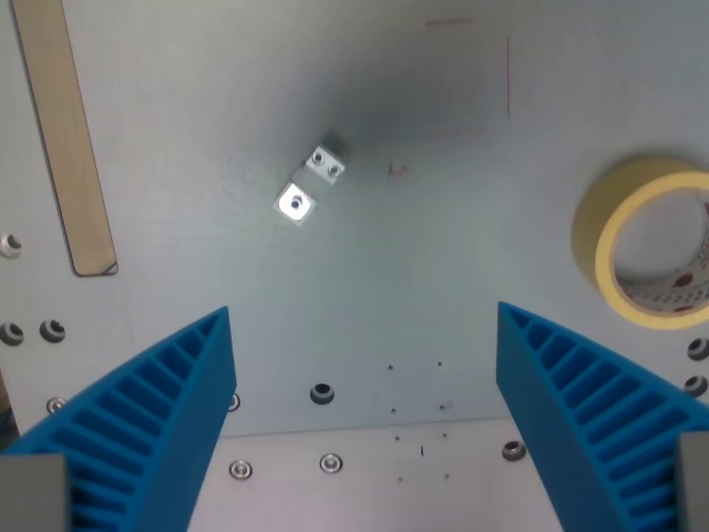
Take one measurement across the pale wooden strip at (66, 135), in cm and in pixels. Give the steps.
Physical size ~ 3.2 cm
Edge pixels: (42, 141), (88, 131)
Size in the image = sqrt((88 - 42)**2 + (141 - 131)**2) = 47 px
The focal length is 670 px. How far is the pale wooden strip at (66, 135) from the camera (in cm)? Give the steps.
Depth = focal length * physical size / size in the image = 670 * 3.2 / 47 = 45.6 cm
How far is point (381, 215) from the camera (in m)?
0.457
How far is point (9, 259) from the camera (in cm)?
46.9
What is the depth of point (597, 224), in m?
0.419
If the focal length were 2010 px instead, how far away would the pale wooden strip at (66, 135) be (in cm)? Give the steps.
Depth = focal length * physical size / size in the image = 2010 * 3.2 / 47 = 136.9 cm
